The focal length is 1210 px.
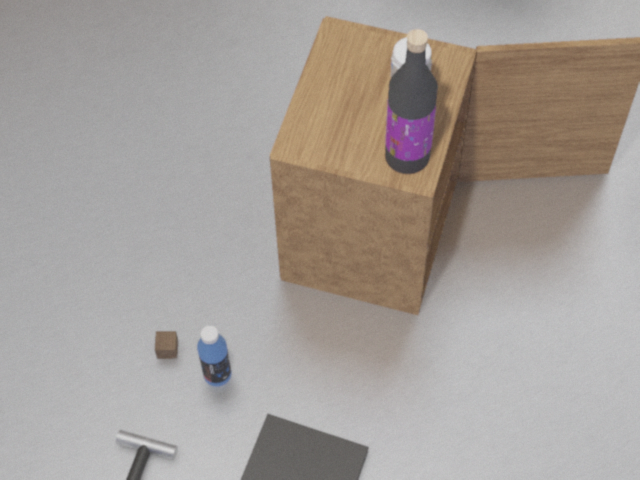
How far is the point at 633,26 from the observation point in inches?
106.61

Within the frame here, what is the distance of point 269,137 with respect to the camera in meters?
2.56

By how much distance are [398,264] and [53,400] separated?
2.266 ft

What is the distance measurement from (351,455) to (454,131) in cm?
63.8

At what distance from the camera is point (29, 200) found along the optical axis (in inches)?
98.10

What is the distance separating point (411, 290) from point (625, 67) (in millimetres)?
563

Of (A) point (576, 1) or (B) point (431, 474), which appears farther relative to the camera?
(A) point (576, 1)

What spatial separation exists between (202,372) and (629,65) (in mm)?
964

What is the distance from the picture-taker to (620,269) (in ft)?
7.84

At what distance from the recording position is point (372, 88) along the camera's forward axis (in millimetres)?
2102

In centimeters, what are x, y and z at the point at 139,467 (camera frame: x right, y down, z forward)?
(-32.2, 40.6, 216.7)

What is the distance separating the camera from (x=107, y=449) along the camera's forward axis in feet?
7.25

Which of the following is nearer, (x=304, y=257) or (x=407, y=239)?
(x=407, y=239)

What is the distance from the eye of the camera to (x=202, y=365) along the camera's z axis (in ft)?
7.26

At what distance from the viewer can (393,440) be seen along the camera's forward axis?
7.259ft

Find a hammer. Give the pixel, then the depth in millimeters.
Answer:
(144, 451), 2182 millimeters

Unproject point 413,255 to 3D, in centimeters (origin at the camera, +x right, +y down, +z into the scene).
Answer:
(16.6, 2.8, 215.7)

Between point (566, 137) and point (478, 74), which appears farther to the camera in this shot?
point (566, 137)
